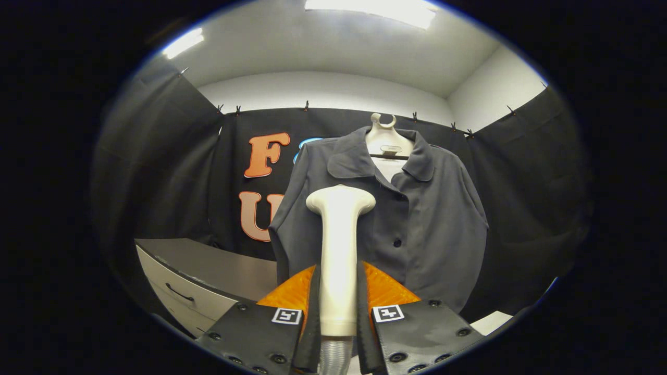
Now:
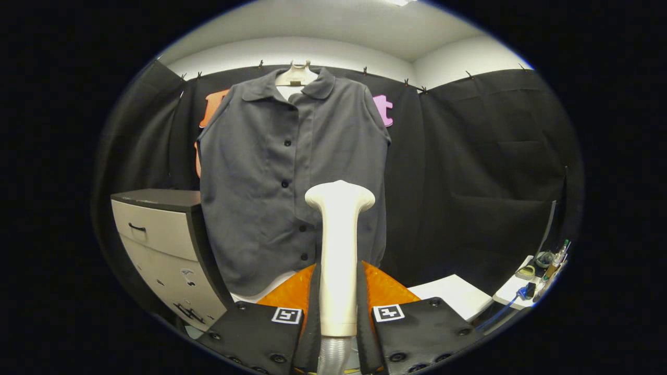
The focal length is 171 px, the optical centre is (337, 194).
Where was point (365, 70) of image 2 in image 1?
[414, 116]
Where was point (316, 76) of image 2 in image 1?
[409, 143]
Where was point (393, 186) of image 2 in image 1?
hidden
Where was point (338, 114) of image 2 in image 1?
[444, 200]
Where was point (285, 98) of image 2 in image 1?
[388, 179]
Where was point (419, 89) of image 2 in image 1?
[465, 133]
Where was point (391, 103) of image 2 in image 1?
hidden
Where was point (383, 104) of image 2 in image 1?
hidden
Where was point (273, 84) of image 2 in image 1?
[367, 155]
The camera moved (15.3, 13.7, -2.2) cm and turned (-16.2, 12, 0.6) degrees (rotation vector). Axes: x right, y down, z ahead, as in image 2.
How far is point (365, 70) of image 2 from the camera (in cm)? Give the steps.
Match in image 1: (414, 116)
Lens distortion: too large to triangulate
Depth by eye ≈ 98.9 cm
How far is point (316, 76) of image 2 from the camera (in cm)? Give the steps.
Match in image 1: (409, 143)
Lens distortion: too large to triangulate
Depth by eye ≈ 36.3 cm
